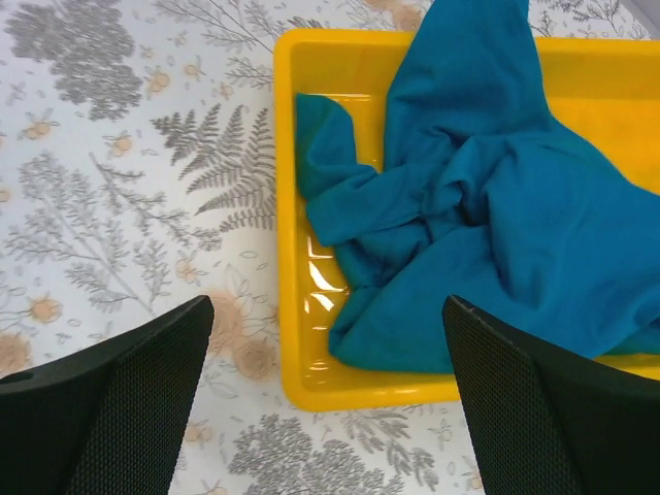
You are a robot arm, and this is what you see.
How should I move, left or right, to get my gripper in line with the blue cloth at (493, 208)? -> Right
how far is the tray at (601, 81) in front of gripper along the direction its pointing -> 23.8 centimeters
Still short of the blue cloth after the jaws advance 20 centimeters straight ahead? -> Nope
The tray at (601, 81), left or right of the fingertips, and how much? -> 22.3 centimeters right
